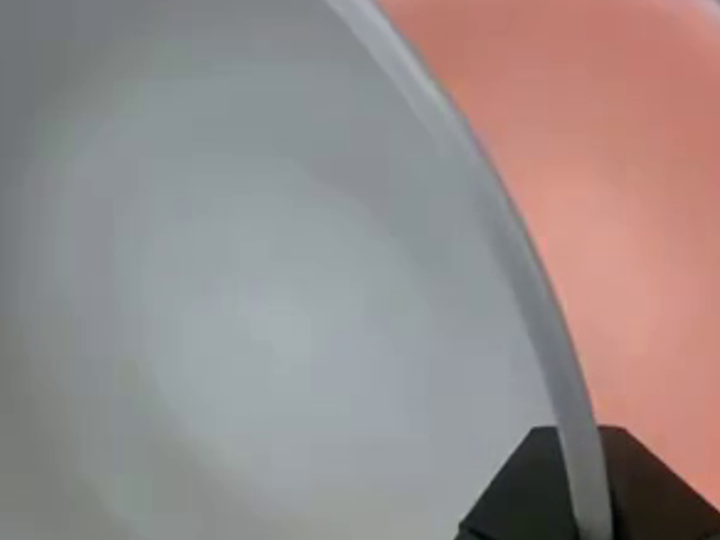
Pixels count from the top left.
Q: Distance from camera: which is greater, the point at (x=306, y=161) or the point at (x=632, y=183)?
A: Checking the point at (x=306, y=161) against the point at (x=632, y=183), the farther from the camera turns out to be the point at (x=632, y=183).
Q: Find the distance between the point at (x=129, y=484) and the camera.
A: From the lens, the point at (x=129, y=484) is about 17.1cm away.
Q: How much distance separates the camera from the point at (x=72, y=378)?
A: The distance from the camera to the point at (x=72, y=378) is 17.3cm.
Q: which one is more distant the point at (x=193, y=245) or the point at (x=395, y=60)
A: Of the point at (x=193, y=245) and the point at (x=395, y=60), the more distant from the viewpoint is the point at (x=193, y=245).
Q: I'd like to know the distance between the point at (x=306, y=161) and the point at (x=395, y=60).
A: The direct distance between the point at (x=306, y=161) and the point at (x=395, y=60) works out to 7.0cm.
